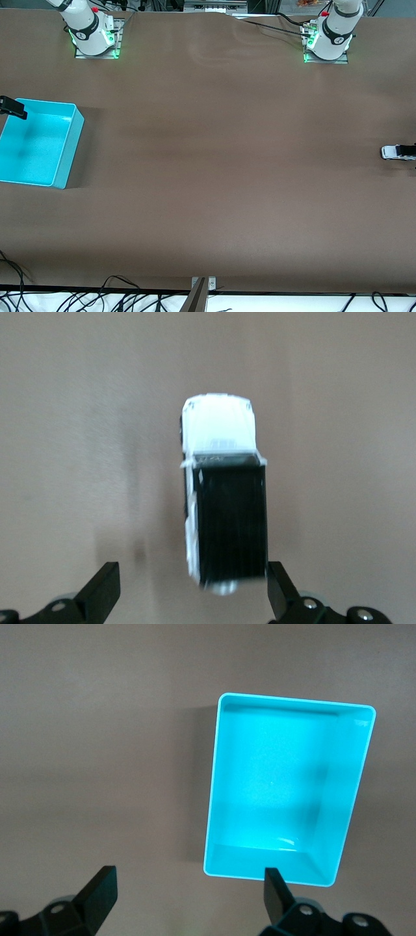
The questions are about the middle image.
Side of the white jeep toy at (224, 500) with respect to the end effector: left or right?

Hmm, right.

